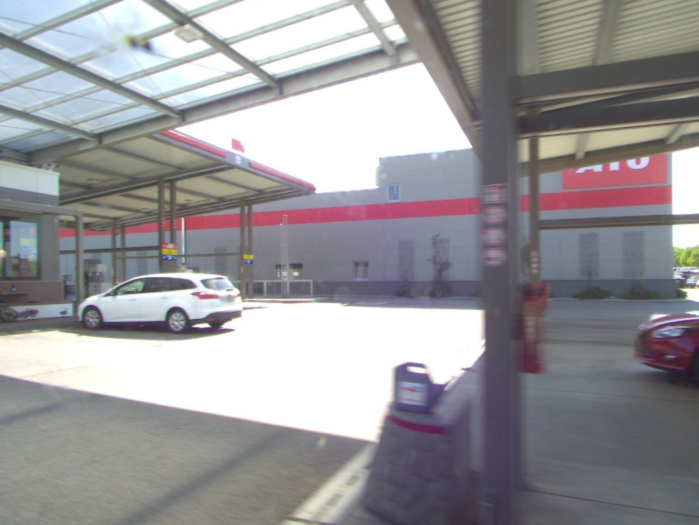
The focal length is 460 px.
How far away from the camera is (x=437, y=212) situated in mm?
29986

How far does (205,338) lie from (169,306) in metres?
1.63

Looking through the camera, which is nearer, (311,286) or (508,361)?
(508,361)

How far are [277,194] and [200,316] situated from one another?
51.9ft

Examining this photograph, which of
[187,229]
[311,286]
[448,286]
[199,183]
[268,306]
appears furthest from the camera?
[187,229]

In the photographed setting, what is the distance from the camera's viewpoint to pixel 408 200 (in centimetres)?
3083

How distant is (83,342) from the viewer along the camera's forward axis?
10508 millimetres

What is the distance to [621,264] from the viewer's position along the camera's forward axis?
1002 inches

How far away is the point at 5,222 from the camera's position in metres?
16.5

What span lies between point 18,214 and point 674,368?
1665 cm

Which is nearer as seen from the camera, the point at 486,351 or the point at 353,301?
the point at 486,351

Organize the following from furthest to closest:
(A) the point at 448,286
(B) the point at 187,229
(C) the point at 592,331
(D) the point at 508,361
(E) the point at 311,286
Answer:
(B) the point at 187,229, (E) the point at 311,286, (A) the point at 448,286, (C) the point at 592,331, (D) the point at 508,361

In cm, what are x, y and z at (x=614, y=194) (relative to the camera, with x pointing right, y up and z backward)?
(1539, 382, -2572)

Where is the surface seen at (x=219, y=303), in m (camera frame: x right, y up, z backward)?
(-3.30, -1.01, -12.22)

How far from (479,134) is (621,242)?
27380 mm

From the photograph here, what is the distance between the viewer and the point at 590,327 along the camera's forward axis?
540 inches

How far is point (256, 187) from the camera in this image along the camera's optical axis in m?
26.7

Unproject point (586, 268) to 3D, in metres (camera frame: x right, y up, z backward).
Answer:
(14.01, -0.32, -26.20)

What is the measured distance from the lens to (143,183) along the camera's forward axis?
22834 mm

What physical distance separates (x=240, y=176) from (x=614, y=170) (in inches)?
822

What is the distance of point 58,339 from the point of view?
10.9 metres

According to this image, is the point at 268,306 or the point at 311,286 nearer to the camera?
the point at 268,306

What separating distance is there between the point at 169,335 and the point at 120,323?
1.79 metres
